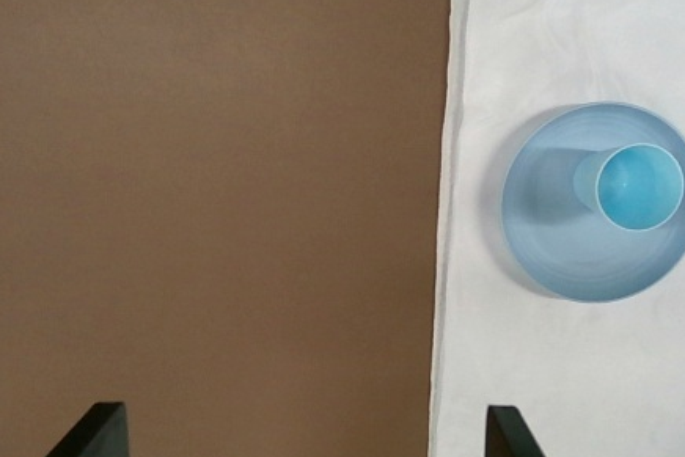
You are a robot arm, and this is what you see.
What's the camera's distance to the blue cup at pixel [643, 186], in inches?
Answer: Roughly 21.9 in from the viewpoint.
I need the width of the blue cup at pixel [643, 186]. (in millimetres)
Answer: It measures about 94 mm.
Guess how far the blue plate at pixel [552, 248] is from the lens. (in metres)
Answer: Around 0.605 m.
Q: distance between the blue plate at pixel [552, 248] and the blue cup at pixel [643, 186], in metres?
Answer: I'd say 0.103 m.
